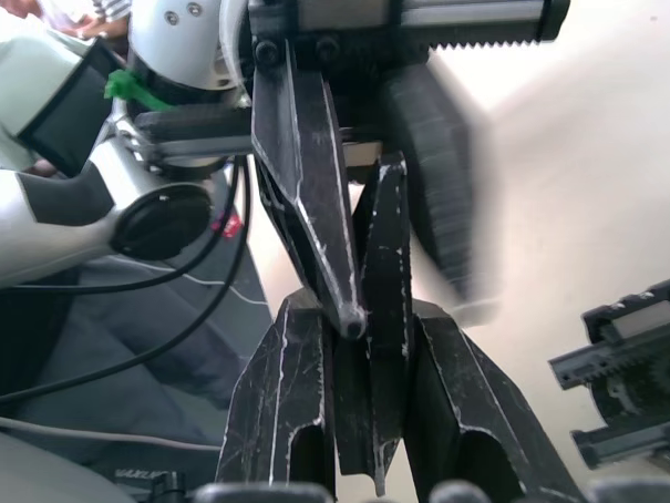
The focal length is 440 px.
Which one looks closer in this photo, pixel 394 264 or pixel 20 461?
pixel 394 264

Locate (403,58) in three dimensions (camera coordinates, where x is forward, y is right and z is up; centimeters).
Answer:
(10.2, 1.6, 4.5)

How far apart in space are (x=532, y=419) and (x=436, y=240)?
34 millimetres

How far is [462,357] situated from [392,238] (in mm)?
21

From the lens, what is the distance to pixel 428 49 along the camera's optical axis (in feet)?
0.333

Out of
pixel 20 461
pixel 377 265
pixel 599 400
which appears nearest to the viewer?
pixel 377 265

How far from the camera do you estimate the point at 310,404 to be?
0.058 metres

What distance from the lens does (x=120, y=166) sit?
24.1 centimetres

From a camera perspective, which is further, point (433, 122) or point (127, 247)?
point (127, 247)

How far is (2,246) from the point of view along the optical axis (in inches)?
9.17

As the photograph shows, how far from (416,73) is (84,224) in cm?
21.7

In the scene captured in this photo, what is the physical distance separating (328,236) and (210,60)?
0.148 meters

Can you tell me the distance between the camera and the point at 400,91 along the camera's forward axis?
0.320 feet

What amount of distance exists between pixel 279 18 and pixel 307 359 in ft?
0.241

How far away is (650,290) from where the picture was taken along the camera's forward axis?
157 millimetres

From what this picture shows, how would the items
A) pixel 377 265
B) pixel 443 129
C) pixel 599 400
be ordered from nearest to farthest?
pixel 377 265, pixel 443 129, pixel 599 400

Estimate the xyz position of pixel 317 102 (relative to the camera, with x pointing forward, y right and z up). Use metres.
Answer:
(0.089, -0.003, 0.030)

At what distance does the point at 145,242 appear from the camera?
26.0 cm

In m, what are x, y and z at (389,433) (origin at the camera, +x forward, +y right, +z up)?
(0.073, 0.009, -0.030)

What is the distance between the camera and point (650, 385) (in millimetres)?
146

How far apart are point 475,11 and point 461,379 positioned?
0.082 meters

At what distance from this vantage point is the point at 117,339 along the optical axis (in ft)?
2.522

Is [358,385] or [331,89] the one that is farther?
[331,89]
